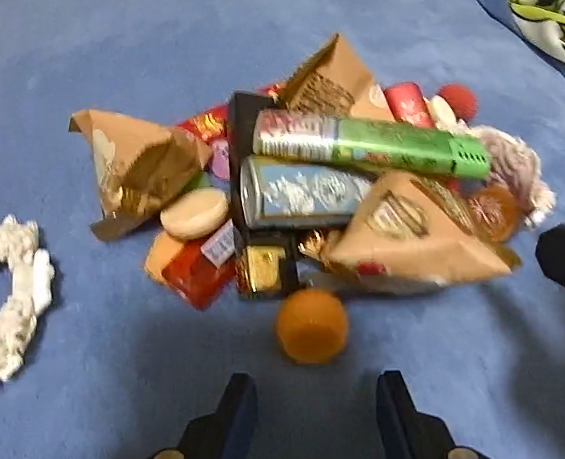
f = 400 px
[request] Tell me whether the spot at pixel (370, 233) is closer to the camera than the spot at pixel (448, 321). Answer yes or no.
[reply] yes
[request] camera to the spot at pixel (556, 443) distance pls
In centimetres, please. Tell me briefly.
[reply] Looks like 11.7cm.
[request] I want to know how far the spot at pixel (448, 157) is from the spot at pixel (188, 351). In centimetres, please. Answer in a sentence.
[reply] My estimate is 11.0cm.
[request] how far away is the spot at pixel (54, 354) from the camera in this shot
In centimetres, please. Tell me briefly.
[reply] Somewhere near 11.8cm.
